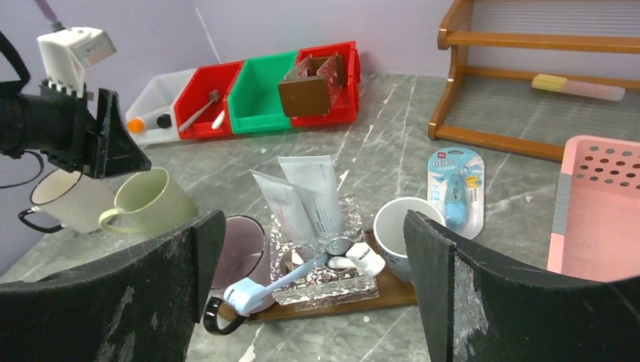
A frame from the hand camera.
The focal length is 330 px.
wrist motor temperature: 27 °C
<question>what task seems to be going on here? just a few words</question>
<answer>sorting or tidying household items</answer>
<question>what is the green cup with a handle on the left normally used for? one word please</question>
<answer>drinking</answer>
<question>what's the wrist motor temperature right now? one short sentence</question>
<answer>the wrist motor temperature is 27 °c.</answer>
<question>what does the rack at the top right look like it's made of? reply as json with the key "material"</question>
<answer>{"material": "wood"}</answer>
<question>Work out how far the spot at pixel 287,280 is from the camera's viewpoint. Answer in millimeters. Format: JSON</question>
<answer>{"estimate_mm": 305}</answer>
